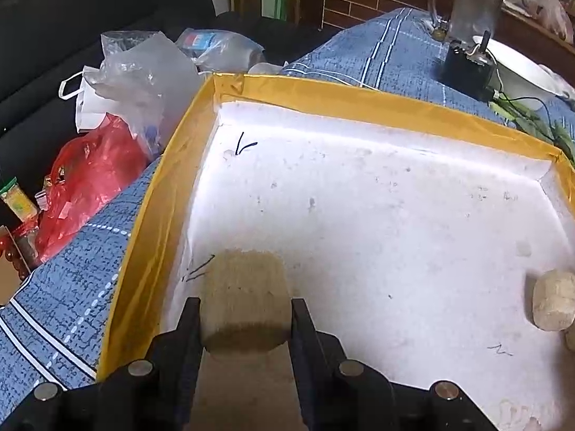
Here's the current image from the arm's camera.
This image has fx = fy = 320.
The tan block is roughly 1.2 inches across.
Along the camera's viewing axis, the tan block is 4.1 inches out.
